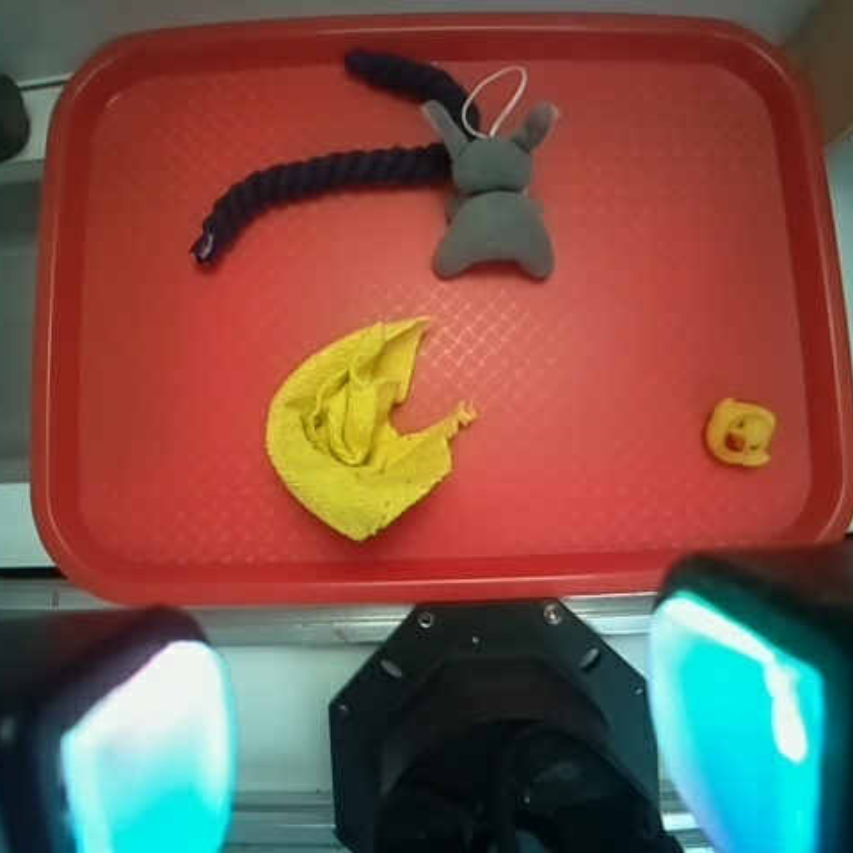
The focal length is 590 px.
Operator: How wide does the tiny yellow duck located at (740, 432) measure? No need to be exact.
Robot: 3 cm.
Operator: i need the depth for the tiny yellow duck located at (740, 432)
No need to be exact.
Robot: 29 cm.
